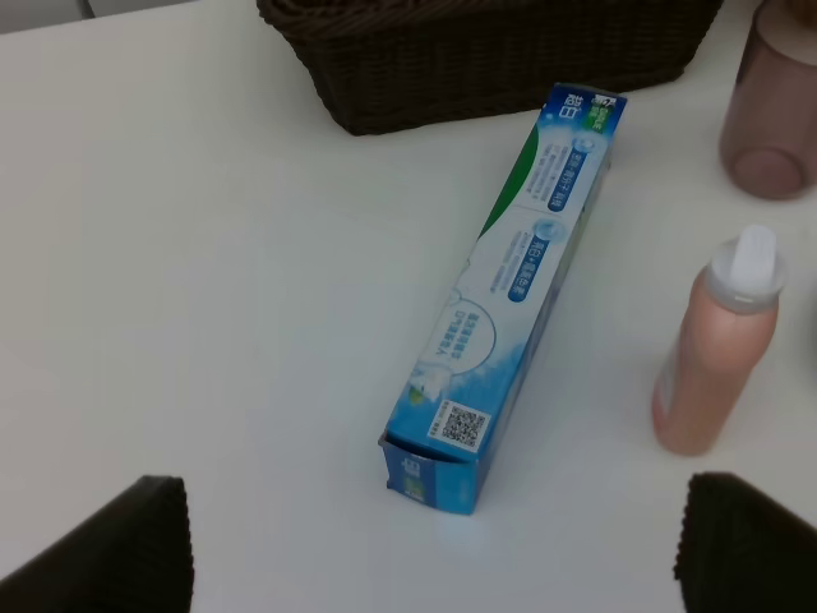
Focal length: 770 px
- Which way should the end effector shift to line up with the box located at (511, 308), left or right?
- Right, no doubt.
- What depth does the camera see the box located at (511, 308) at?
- Estimated at 347 mm.
